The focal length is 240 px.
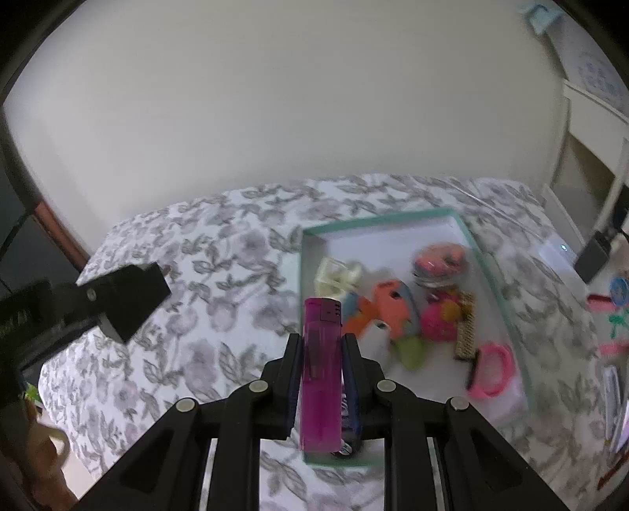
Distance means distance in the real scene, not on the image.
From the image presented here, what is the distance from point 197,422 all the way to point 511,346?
0.281 meters

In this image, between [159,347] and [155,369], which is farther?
[159,347]

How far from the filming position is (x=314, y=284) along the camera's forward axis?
309 mm

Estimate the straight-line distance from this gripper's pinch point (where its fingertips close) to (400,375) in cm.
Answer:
13.9

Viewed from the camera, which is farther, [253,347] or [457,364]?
[253,347]

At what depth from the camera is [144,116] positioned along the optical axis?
0.382m

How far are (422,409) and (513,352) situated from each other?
21.1 cm

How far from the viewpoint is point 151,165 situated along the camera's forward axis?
498mm

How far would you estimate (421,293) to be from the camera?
27.2 centimetres

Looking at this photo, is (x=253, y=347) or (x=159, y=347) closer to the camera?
(x=253, y=347)

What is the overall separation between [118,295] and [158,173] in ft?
2.025

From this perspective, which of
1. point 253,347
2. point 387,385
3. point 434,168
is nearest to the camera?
point 387,385

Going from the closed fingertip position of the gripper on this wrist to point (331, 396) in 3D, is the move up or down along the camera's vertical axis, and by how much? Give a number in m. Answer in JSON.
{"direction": "down", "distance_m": 0.021}

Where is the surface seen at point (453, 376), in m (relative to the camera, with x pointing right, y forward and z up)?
(0.138, 0.206, -0.102)

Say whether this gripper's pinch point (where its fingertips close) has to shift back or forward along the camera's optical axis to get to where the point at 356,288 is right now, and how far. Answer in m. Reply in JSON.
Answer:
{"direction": "forward", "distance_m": 0.141}

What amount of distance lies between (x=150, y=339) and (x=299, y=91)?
502mm

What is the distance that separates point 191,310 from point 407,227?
1.139ft

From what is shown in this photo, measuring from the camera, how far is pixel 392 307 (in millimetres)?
247

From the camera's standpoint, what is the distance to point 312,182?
46.2 cm

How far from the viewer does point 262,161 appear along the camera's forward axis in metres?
0.475

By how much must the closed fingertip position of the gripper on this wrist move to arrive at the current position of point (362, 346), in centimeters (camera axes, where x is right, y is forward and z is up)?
(3.7, 7.3, -2.4)

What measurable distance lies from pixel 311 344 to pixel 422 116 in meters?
0.446

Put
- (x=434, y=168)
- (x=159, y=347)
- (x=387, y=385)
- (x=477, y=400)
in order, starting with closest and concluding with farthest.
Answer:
(x=387, y=385)
(x=477, y=400)
(x=159, y=347)
(x=434, y=168)

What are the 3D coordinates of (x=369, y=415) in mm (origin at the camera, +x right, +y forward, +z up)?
(17, 70, -46)

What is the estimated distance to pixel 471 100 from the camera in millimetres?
290

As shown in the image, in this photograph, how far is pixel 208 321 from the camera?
312mm

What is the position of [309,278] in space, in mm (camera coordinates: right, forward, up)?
(-12, 316, -2)
